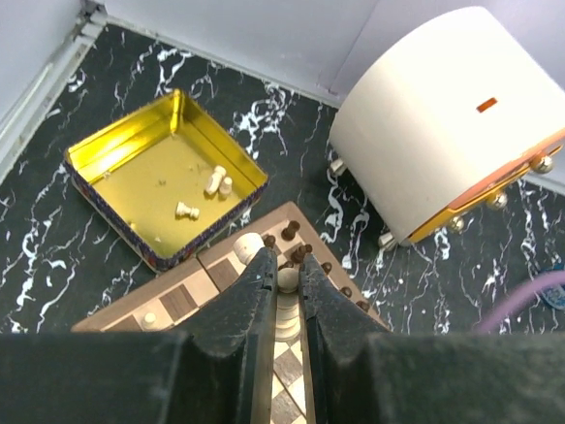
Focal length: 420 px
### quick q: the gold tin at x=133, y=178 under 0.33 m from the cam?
no

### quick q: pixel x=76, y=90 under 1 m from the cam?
yes

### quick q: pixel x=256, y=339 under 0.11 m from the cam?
yes

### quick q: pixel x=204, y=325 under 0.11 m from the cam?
yes

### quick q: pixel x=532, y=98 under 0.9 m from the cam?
yes

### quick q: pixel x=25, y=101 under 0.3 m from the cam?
no

